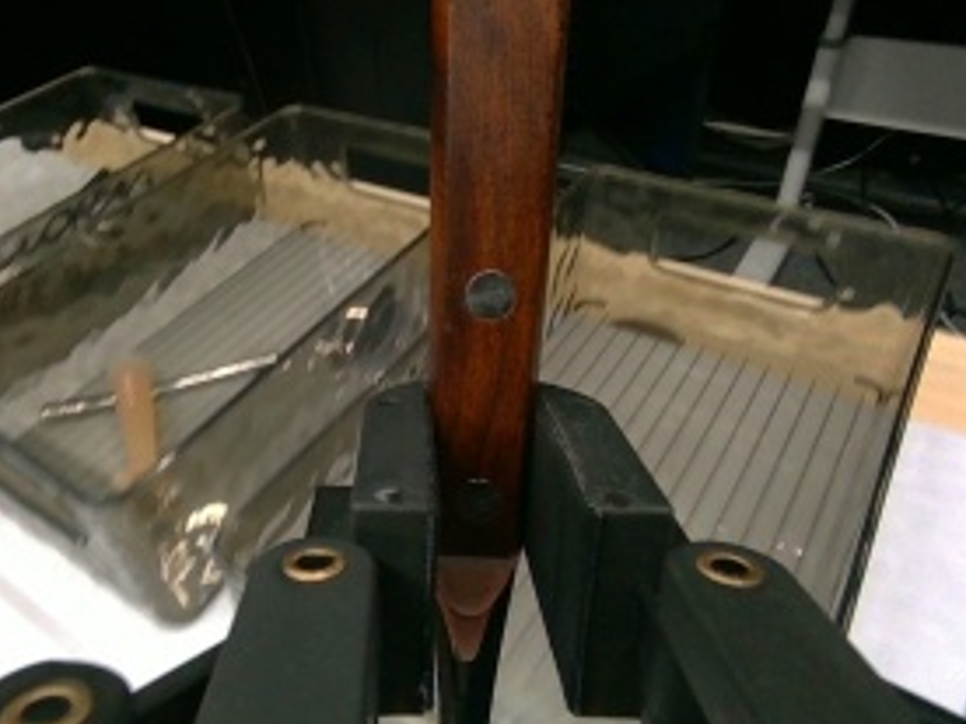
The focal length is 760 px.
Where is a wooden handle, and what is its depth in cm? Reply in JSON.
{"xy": [498, 5], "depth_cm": 7.6}
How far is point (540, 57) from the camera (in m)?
0.078
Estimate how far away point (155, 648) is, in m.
0.277
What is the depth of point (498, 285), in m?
0.085
